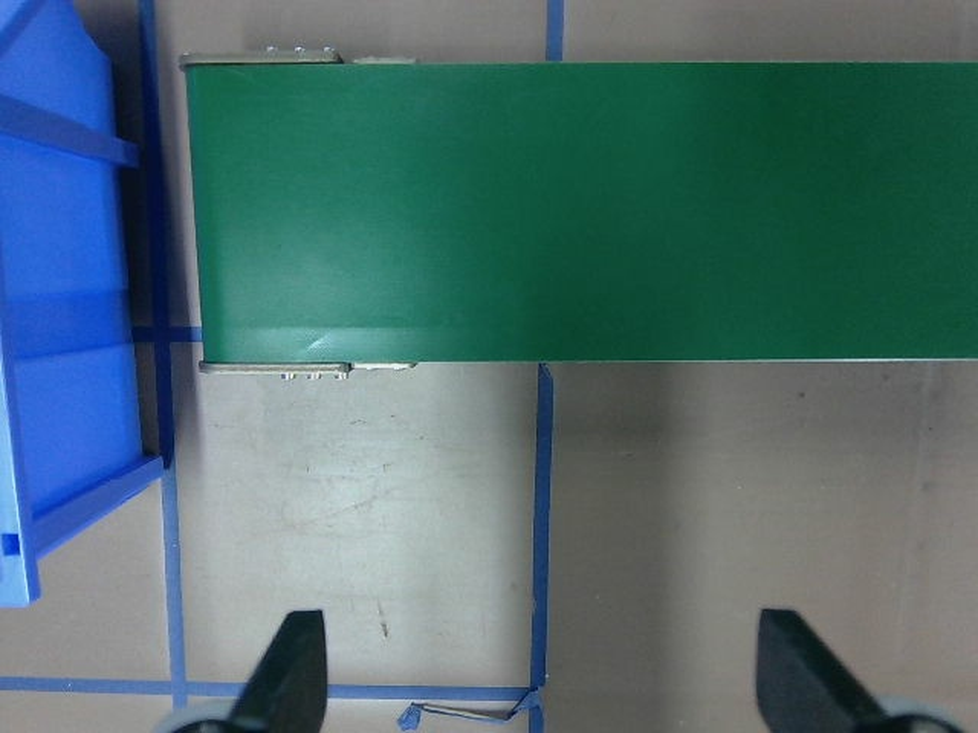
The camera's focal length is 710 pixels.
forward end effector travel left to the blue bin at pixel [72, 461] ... 20.6 cm
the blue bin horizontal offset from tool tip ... Left 23.3 cm
